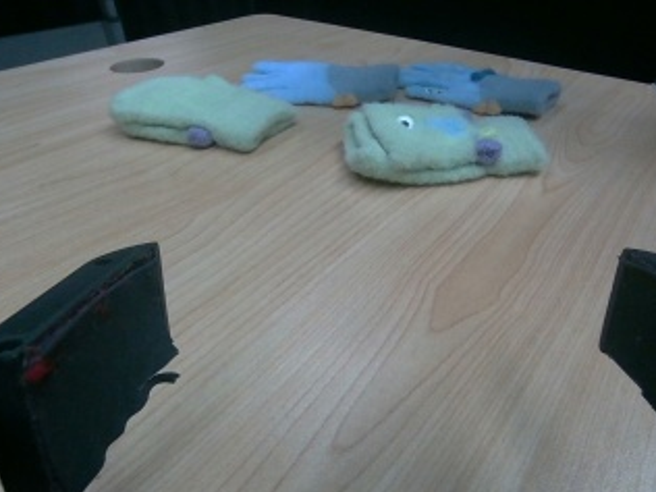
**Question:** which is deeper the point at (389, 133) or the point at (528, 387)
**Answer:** The point at (389, 133)

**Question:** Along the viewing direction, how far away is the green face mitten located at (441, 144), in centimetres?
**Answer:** 24.8 cm

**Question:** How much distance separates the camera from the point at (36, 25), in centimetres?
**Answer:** 154.9 cm

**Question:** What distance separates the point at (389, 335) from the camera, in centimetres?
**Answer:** 16.7 cm

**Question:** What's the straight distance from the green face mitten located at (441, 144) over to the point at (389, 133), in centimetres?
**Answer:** 2.9 cm

